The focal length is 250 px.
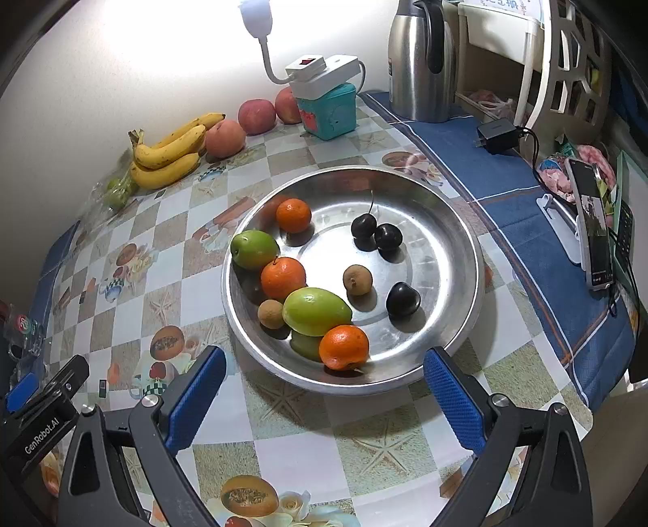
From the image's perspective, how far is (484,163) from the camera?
0.287 meters

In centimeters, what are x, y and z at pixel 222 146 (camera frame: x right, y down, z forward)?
(-16.7, -22.1, 34.9)

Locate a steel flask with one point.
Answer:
(421, 61)

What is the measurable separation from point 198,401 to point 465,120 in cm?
56.6

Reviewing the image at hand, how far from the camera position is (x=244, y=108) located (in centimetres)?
36.5

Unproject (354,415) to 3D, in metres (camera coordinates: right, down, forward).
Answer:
(0.025, 0.104, 0.168)

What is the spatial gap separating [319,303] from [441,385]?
0.369ft

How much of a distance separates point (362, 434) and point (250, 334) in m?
0.117

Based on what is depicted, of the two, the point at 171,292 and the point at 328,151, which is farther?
the point at 328,151

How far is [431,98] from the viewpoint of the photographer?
1.057 feet

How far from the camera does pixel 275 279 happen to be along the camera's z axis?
7.91 inches

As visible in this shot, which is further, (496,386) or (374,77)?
(374,77)

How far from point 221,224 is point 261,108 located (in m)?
0.254

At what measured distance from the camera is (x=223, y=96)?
384 mm

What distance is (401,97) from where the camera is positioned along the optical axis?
347 mm

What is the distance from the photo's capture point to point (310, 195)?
0.268 m

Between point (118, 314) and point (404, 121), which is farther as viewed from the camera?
point (404, 121)

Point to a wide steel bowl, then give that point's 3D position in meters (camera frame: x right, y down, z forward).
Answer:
(438, 227), at (0.116, -0.052, 0.227)

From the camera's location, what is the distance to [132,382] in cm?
20.1
